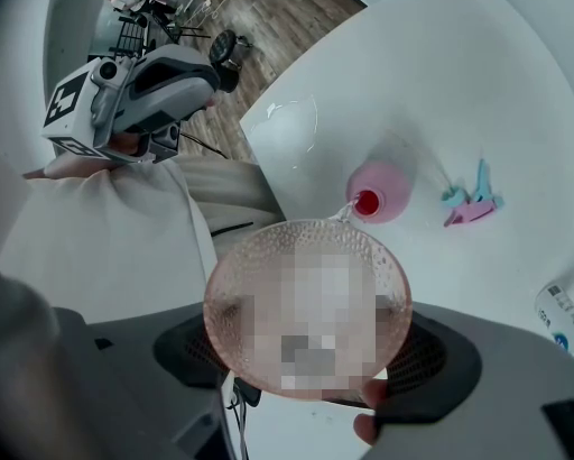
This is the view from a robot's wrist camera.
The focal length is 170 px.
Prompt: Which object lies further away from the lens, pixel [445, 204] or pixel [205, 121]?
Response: Pixel [205, 121]

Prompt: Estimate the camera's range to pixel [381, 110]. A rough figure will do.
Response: 195 millimeters

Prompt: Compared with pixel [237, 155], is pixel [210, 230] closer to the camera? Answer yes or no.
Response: Yes

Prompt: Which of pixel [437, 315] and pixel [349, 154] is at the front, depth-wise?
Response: Pixel [437, 315]

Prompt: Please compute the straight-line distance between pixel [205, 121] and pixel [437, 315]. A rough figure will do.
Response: 2273 millimeters

